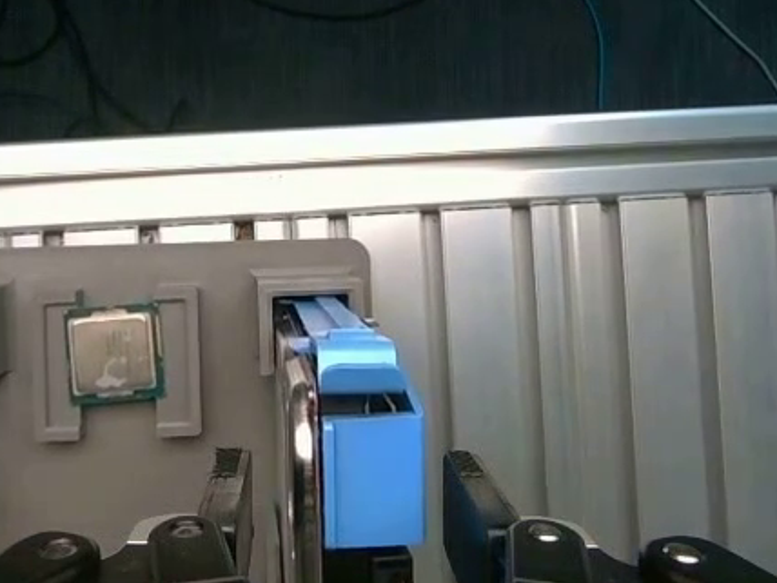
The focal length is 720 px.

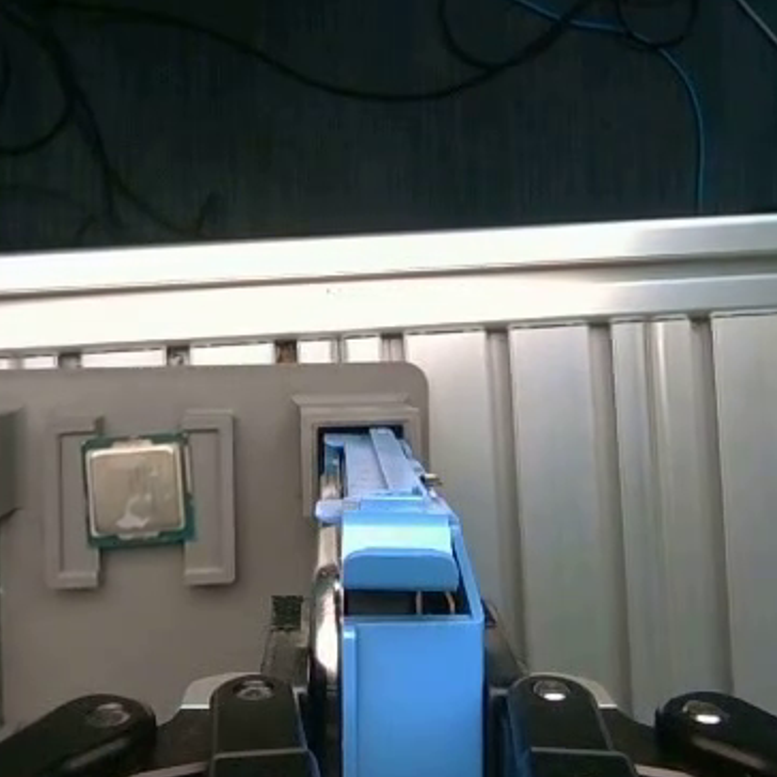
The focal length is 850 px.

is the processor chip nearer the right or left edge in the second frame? left
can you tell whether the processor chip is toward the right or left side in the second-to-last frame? left
